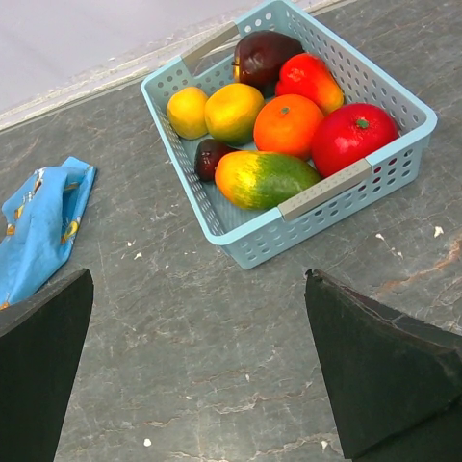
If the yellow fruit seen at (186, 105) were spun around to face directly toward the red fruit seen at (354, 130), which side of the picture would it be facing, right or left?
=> Right
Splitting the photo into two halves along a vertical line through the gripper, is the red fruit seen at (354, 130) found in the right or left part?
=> Right
